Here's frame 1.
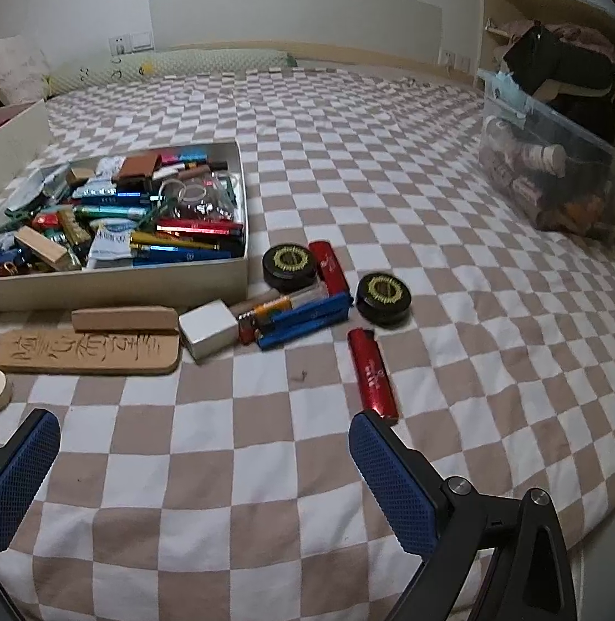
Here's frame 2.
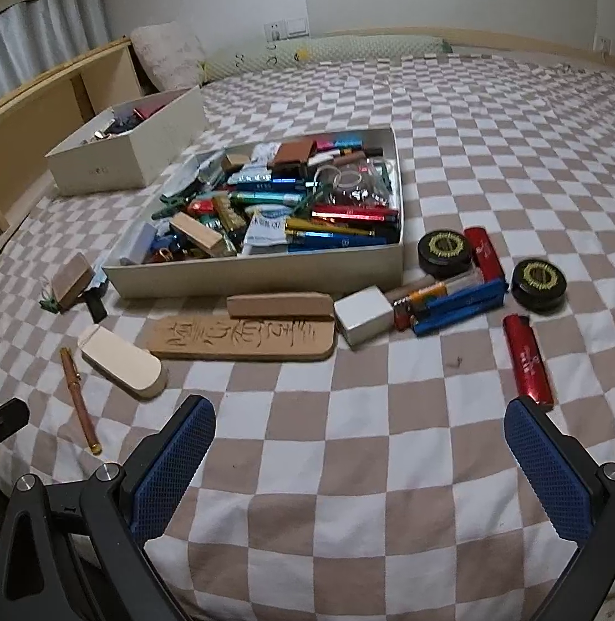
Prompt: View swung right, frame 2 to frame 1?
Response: yes

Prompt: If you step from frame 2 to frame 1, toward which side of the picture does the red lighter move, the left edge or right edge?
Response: left edge

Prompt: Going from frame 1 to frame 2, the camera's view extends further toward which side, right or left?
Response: left

